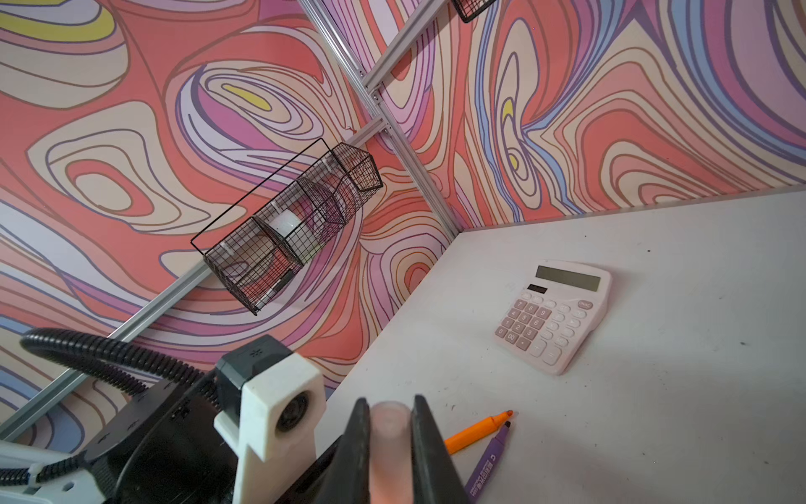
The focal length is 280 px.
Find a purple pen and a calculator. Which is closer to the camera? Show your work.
Purple pen: at (485, 466), depth ~ 31.3 cm
Calculator: at (558, 308), depth ~ 39.0 cm
Depths: 31.3 < 39.0
Answer: purple pen
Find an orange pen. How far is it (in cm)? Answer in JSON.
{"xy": [488, 426], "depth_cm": 34.5}
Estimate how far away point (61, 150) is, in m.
0.49
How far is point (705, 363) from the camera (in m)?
0.27
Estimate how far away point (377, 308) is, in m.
0.77
